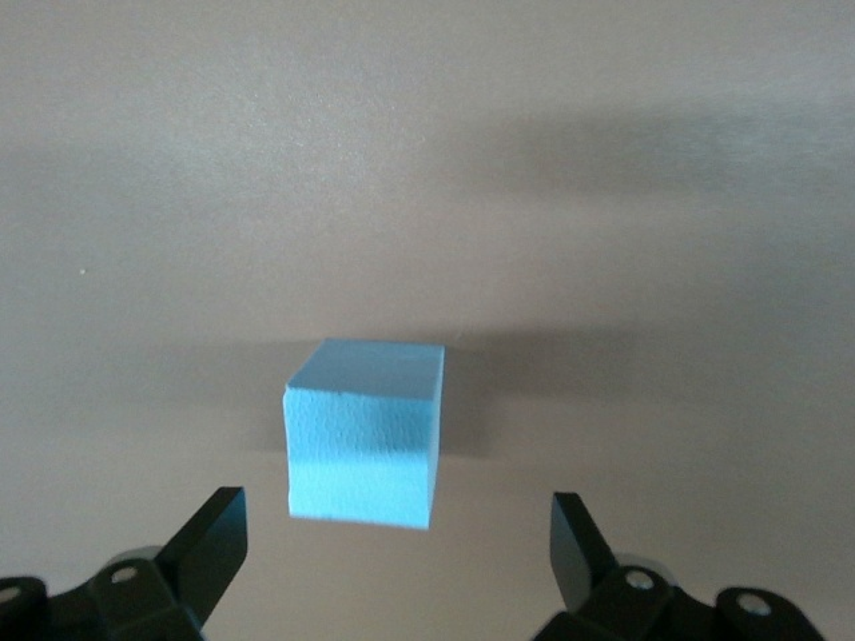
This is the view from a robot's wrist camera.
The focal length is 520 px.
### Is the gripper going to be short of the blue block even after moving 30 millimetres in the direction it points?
Yep.

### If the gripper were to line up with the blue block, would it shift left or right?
Left.

